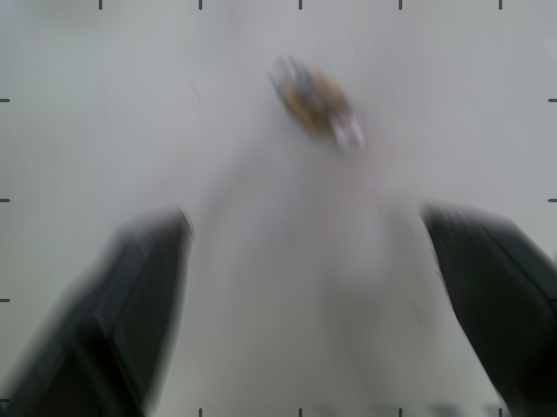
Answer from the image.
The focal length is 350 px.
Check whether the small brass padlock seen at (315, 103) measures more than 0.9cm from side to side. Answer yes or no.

Yes.

